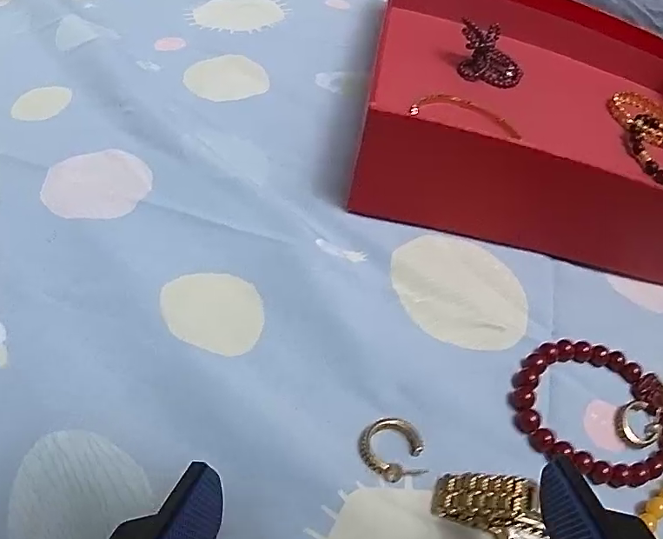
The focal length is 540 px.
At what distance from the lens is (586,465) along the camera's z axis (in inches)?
5.63

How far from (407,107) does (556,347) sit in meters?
0.148

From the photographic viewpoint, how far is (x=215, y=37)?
294mm

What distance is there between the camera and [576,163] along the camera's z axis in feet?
0.556

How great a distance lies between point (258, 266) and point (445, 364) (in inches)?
2.77

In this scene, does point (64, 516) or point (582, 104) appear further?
point (582, 104)

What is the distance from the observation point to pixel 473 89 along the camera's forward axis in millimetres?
292

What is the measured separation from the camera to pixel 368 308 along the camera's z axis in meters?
0.176

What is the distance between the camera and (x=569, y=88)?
12.67 inches

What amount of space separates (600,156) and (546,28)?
13.9 centimetres

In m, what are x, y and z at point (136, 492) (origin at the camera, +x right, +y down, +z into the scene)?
(-0.052, 0.056, 0.124)

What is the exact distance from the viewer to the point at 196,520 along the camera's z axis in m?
0.100

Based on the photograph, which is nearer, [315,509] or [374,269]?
[315,509]

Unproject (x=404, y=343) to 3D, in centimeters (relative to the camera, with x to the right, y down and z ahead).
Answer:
(2.3, 2.4, 16.9)

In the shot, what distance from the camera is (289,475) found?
0.442 feet

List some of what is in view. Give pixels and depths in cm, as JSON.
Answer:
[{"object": "gold watch", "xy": [488, 503], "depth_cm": 12.8}]

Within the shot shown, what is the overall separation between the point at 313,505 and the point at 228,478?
0.077ft

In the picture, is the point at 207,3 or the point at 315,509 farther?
the point at 207,3
